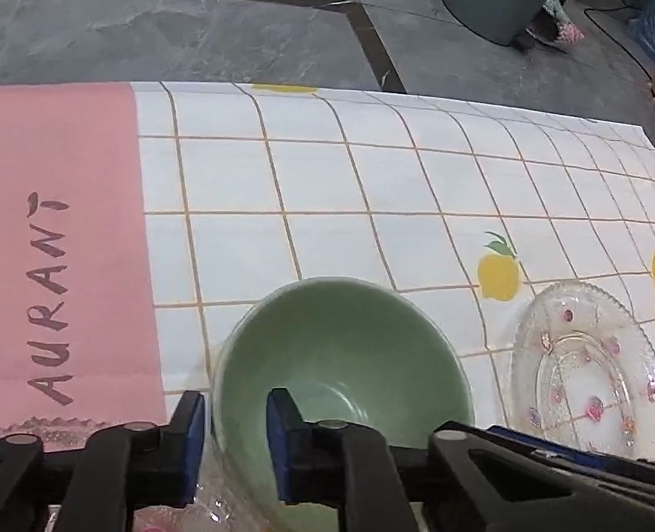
Input: Where along the depth axis is the green bowl located at column 343, row 363, counting from the camera, in mm?
Output: 210
Input: How far away does point column 49, row 386 sit from the point where this was shot, in mm?
Output: 191
Input: What is the depth value of point column 478, row 239, in mm?
Output: 320
